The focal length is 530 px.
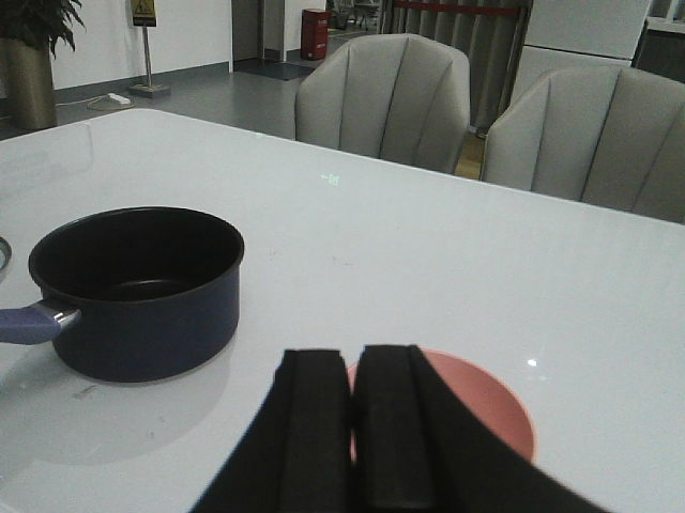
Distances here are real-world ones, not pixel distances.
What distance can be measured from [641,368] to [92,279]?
528 mm

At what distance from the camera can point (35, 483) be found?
13.65 inches

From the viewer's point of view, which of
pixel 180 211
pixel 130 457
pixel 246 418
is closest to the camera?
pixel 130 457

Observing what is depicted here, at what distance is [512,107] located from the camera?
1.254 metres

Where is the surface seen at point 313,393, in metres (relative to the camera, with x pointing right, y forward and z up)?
(-0.005, 0.093, -0.027)

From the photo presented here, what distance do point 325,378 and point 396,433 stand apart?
17 mm

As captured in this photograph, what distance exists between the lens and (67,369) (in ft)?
1.445

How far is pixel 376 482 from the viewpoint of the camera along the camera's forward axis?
0.254 feet

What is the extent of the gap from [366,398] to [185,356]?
0.368m

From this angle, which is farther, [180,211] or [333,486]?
[180,211]

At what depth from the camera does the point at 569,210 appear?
83.7cm

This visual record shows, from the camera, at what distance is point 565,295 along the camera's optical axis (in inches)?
24.03

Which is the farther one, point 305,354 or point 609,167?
point 609,167

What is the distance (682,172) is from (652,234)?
44.4 centimetres

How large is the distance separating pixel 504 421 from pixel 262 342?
0.740ft

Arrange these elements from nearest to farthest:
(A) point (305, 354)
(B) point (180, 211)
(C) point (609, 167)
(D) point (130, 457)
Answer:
1. (A) point (305, 354)
2. (D) point (130, 457)
3. (B) point (180, 211)
4. (C) point (609, 167)

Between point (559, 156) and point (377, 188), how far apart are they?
0.627m

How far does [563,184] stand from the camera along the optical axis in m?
1.282

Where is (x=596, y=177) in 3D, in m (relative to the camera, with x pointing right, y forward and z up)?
(0.607, 1.254, 0.157)

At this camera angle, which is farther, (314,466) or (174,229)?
(174,229)

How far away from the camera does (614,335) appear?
549 mm

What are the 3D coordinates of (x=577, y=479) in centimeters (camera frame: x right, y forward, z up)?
(17.2, 38.5, -17.1)

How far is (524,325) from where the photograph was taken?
55.0 cm
